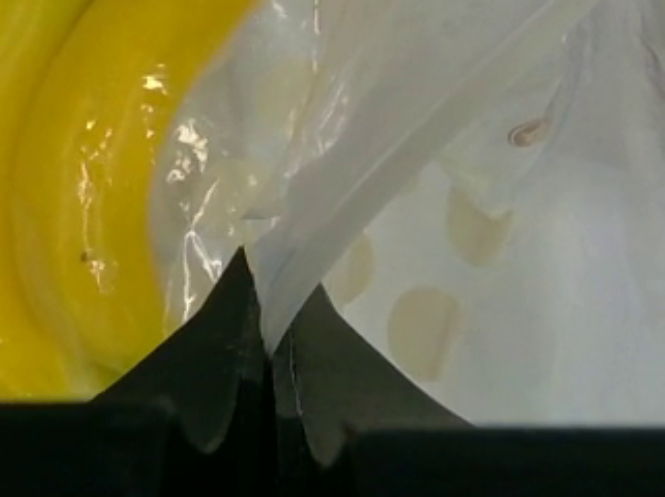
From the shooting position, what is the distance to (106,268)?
0.637 ft

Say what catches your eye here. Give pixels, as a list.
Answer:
- zip-top bag (502, 79)

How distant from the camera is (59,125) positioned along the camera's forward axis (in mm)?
192

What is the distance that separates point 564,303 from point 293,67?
18.2cm

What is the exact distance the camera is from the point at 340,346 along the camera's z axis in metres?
0.100

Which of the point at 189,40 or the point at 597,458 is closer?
the point at 597,458

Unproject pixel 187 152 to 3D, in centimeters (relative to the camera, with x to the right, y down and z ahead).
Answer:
(-4.9, -3.2, 26.7)

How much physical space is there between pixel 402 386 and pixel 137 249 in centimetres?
12.5

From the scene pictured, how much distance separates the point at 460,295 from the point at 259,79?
5.22 inches

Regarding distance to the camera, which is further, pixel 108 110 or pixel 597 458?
pixel 108 110

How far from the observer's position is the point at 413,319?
0.338 metres

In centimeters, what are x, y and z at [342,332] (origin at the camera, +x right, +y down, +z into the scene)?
(0.1, 1.0, 10.5)

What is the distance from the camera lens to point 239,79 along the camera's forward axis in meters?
0.276

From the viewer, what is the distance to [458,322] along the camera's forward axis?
0.352 meters

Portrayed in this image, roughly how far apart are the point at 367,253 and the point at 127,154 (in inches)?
5.54

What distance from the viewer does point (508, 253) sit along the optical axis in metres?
0.363

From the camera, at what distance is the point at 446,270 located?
1.129ft
